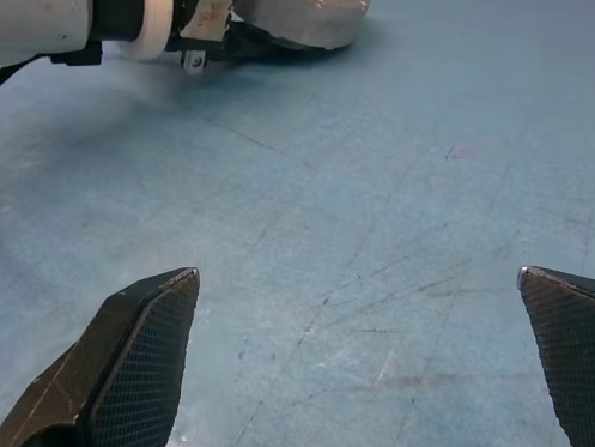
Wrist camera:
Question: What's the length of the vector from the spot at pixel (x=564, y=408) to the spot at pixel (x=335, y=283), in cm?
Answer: 9.8

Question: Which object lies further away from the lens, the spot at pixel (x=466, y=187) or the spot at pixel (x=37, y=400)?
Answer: spot at pixel (x=466, y=187)

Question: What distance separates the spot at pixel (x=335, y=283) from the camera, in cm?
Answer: 17.4

